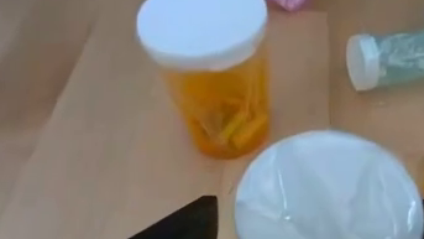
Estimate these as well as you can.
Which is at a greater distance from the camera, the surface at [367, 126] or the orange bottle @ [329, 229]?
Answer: the surface at [367, 126]
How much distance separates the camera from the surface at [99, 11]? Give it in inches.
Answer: around 11 inches
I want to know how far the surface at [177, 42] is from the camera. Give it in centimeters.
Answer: around 14 centimeters
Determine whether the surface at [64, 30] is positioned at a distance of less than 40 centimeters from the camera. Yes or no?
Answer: yes
